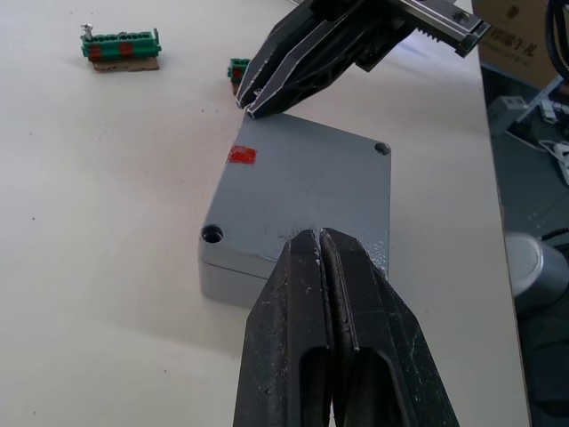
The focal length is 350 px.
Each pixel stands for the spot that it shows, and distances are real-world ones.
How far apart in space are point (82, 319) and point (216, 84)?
0.171m

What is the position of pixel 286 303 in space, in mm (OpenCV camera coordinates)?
(0, 17, 65)

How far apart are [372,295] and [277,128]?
0.344 ft

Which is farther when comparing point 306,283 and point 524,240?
point 524,240

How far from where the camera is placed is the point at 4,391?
0.130 meters

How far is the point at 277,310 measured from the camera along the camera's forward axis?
0.214ft

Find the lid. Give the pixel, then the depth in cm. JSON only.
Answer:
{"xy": [307, 190], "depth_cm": 14.1}

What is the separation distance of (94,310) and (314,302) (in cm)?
12.7

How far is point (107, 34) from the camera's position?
0.809 feet

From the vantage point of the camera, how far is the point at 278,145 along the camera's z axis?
0.493 ft

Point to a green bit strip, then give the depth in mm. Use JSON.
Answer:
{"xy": [123, 47], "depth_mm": 226}

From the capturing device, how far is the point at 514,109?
1.287 m

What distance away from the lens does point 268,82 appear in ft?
0.496

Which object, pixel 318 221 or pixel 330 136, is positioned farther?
pixel 330 136

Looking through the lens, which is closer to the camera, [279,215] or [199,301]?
[279,215]

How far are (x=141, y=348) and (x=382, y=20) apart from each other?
7.11 inches

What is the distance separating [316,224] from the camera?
13.4cm

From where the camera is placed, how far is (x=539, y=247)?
354mm

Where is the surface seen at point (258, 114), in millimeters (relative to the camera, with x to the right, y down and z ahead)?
(-12, -43, 154)
